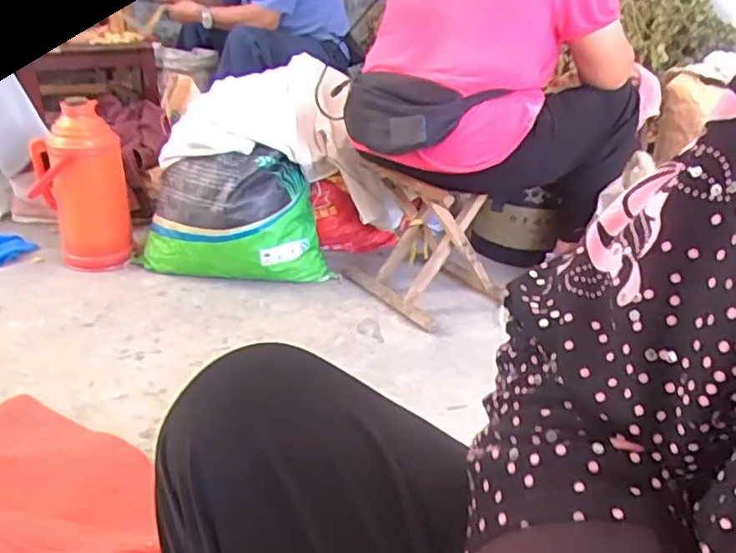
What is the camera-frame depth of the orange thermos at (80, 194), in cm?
142.0
